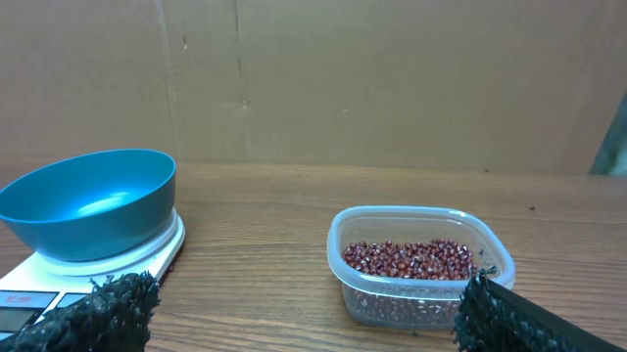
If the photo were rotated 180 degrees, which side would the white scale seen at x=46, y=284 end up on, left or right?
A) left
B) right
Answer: B
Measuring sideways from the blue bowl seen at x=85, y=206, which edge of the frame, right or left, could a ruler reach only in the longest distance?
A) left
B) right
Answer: B
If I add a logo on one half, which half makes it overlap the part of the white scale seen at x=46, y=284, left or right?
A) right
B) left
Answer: B
